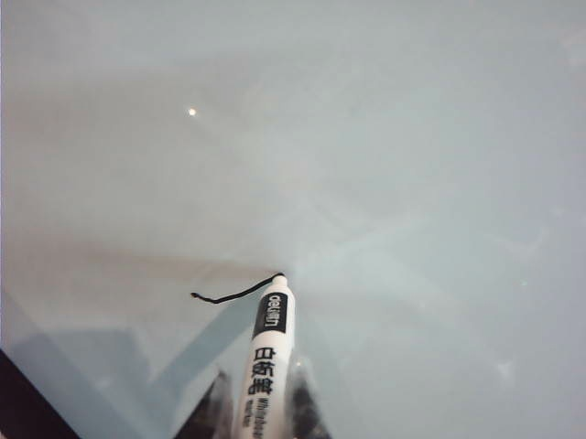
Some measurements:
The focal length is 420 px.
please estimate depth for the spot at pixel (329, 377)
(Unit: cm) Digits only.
19.6
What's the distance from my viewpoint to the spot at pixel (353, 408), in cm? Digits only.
19.6
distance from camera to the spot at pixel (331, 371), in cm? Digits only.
19.5
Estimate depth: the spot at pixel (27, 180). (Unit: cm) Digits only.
21.6
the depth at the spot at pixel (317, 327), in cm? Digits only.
19.1
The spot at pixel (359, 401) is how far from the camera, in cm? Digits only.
19.4
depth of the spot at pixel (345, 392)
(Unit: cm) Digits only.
19.5
